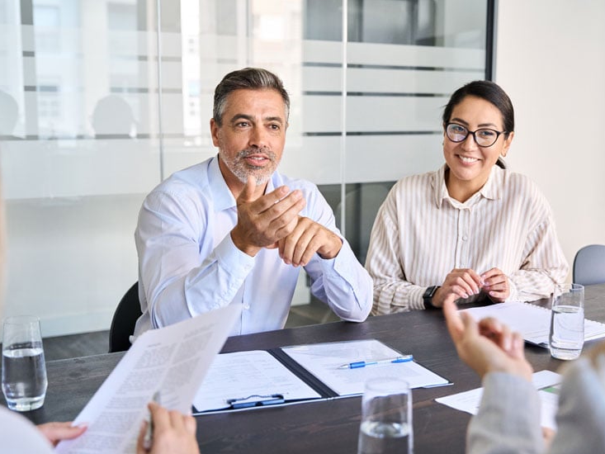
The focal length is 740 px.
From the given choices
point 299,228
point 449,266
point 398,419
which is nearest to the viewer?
point 398,419

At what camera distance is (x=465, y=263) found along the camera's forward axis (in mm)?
2766

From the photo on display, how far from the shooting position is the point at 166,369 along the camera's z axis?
4.04ft

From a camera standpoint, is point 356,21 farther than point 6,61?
Yes

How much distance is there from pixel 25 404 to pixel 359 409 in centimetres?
67

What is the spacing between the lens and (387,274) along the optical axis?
2.72m

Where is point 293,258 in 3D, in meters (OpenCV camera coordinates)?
(-0.03, 0.09, 2.09)

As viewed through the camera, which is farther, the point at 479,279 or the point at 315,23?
the point at 315,23

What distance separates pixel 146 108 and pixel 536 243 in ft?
6.71

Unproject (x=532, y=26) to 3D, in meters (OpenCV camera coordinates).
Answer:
(1.54, -1.34, 4.97)

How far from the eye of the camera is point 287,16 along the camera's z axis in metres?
4.07

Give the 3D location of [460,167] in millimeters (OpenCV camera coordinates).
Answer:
(579, -220, 2730)

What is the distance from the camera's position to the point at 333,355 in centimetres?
184

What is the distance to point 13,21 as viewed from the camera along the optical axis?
3417 millimetres

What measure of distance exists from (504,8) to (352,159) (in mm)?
1513

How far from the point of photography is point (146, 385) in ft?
4.10

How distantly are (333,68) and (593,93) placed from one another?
222 centimetres

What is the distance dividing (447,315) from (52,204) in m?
2.89

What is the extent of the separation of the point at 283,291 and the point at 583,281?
4.64 feet

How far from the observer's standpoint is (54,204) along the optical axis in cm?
365

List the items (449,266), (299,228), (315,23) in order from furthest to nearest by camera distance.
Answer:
(315,23), (449,266), (299,228)

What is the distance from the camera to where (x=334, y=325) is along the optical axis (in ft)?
7.08
